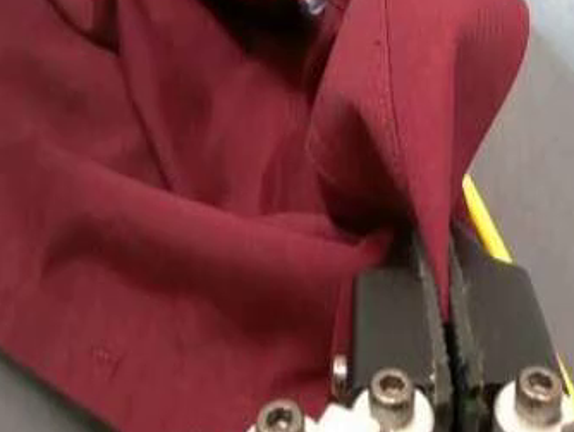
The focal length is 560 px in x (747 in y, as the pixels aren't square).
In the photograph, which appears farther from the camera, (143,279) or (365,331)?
(143,279)

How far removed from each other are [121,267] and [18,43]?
0.436 ft

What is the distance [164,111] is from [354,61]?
21.9 centimetres

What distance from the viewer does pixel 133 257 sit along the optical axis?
271 mm

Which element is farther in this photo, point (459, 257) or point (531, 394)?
point (459, 257)

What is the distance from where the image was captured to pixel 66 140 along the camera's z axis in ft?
1.069

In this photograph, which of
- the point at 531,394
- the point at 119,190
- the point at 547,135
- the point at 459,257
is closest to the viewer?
the point at 531,394

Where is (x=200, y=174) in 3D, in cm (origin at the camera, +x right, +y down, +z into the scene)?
(-4.6, -1.7, 32.0)

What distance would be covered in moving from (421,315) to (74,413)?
25.9 centimetres

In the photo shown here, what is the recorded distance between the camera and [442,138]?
117 mm

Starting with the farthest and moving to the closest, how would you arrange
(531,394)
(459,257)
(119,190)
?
(119,190) > (459,257) > (531,394)

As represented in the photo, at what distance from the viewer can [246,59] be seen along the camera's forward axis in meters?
0.355

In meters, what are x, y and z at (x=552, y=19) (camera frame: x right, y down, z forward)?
(0.283, -0.158, 0.571)

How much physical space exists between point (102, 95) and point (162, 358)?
132 mm

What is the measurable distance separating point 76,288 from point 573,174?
397 millimetres

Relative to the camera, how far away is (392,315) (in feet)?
0.333

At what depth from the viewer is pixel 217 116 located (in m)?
0.339

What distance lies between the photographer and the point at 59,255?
0.938 feet

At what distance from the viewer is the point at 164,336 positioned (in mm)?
267

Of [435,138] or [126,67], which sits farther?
[126,67]

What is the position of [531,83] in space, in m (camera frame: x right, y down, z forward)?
(0.237, -0.097, 0.520)

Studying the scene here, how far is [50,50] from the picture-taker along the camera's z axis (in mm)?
345

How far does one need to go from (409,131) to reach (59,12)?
299 mm
